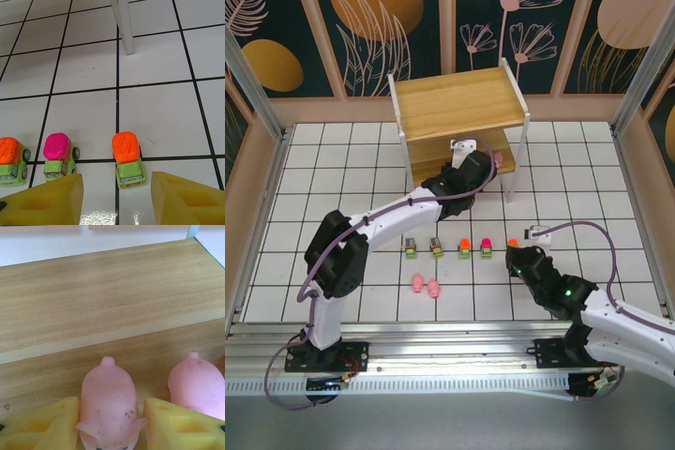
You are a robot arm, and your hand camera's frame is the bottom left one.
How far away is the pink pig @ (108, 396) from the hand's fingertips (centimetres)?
1.4 cm.
